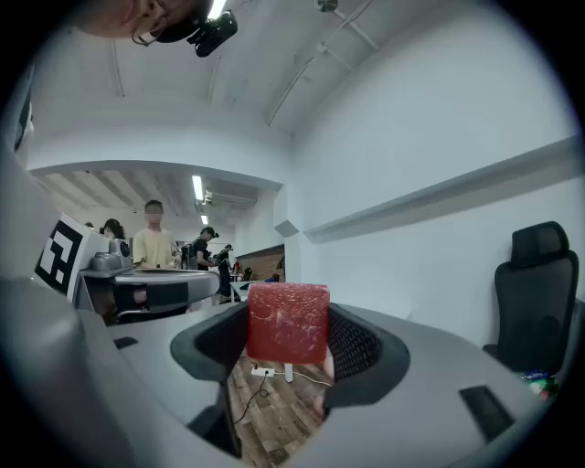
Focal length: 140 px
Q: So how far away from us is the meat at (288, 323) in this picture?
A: The meat at (288, 323) sits 8 cm from the camera.
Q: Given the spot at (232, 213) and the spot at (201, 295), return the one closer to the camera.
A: Comparing the spot at (232, 213) and the spot at (201, 295), the smaller distance from the camera belongs to the spot at (201, 295).
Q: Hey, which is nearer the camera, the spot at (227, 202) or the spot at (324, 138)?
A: Checking the spot at (227, 202) against the spot at (324, 138), the one with less depth is the spot at (324, 138).
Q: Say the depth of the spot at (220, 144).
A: The distance from the camera to the spot at (220, 144) is 130 cm.
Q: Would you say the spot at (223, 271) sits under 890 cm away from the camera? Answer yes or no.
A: yes
